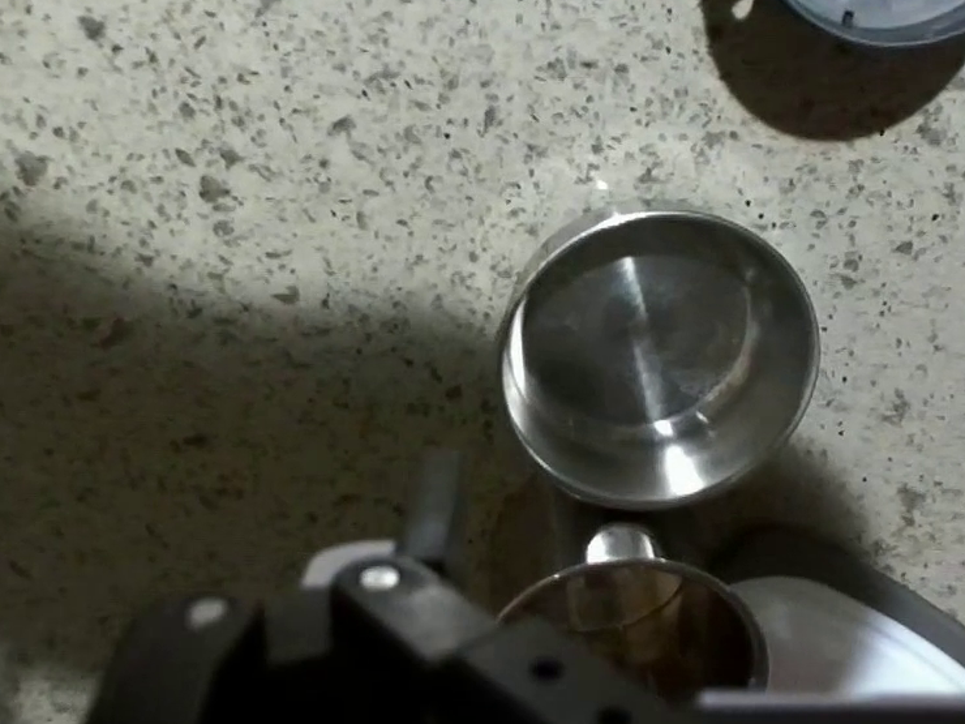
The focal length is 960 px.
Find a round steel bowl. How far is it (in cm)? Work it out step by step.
Location: (660, 333)
Opposite edges: (500, 360), (816, 360)
Size in pixels = 816 - 500 = 316 px
Physical size ≈ 11.2 cm
Distance from the camera = focal length · physical size / size in pixels = 960 · 11.2 / 316 = 34.0 cm
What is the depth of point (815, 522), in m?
0.407
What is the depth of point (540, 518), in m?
0.396
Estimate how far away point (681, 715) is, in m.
0.085
